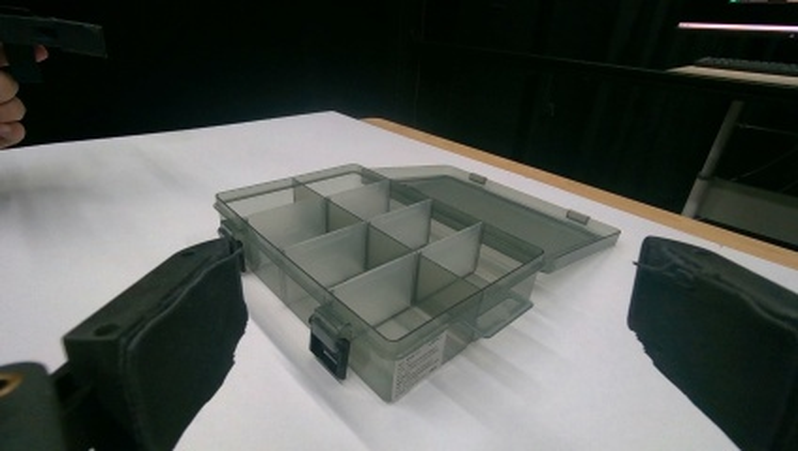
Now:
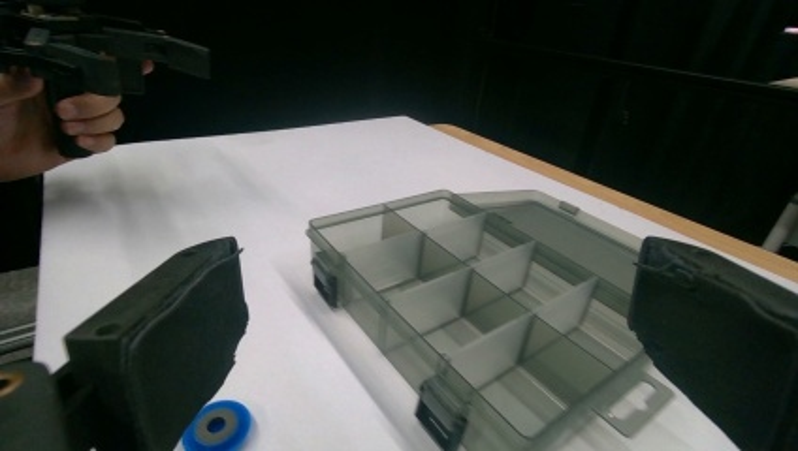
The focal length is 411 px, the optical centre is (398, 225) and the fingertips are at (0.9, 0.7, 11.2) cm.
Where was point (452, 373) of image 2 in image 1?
[337, 304]
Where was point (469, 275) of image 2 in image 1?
[366, 229]
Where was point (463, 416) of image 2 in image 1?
[345, 337]
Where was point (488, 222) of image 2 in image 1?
[393, 189]
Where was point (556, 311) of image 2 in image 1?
[444, 253]
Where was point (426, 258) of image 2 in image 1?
[332, 222]
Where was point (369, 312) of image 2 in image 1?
[271, 268]
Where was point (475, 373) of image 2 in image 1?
[366, 309]
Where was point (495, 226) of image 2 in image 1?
[400, 192]
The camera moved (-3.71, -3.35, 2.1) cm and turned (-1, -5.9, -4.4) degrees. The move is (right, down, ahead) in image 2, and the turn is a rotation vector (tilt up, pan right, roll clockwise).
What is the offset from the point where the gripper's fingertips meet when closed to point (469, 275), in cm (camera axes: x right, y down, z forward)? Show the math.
Same point in image 1: (366, 229)
Lens distortion: small
Without the rotation = (366, 229) rotated by (1, 5.9, 4.4) degrees = (408, 221)
Disparity in x = 408 − 469 = -61 px
Pixels from centre = 408 − 398 = 10 px
Depth = (focal length × move right − pixels from centre × move ahead) ÷ disparity = (411 × (-3.71) − 10 × 2.1) ÷ (-61) = (-1524.81 − 21) ÷ (-61) = -1545.81 ÷ (-61) = 25.3 cm
Right of the camera = (x − centre x) × depth ÷ focal length = (469 − 398) × 25.3 ÷ 411 = 4.4 cm
Down from the camera = (y − centre y) × depth ÷ focal length = (275 − 225) × 25.3 ÷ 411 = 3.1 cm
Offset = (right, down, depth) − fingertips = (4.4, 3.1, 25.3) − (0.9, 0.7, 11.2) = (3.5, 2.4, 14.1) cm
Between the fingers? no
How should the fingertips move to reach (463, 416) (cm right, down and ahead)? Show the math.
Same point in image 1: (345, 337)
Lens distortion: small
Without the rotation = (345, 337) rotated by (1, 5.9, 4.4) degrees = (380, 326)
Disparity in y = 326 − 416 = -90 px
Pixels from centre = 326 − 225 = 101 px
Depth = (focal length × move down − pixels from centre × move ahead) ÷ disparity = (411 × (-3.35) − 101 × 2.1) ÷ (-90) = (-1376.85 − 212.1) ÷ (-90) = -1588.95 ÷ (-90) = 17.7 cm
Right of the camera = (x − centre x) × depth ÷ focal length = (463 − 398) × 17.7 ÷ 411 = 2.8 cm
Down from the camera = (y − centre y) × depth ÷ focal length = (416 − 225) × 17.7 ÷ 411 = 8.2 cm
Offset = (right, down, depth) − fingertips = (2.8, 8.2, 17.7) − (0.9, 0.7, 11.2) = (1.9, 7.5, 6.5) cm
Between the fingers? no
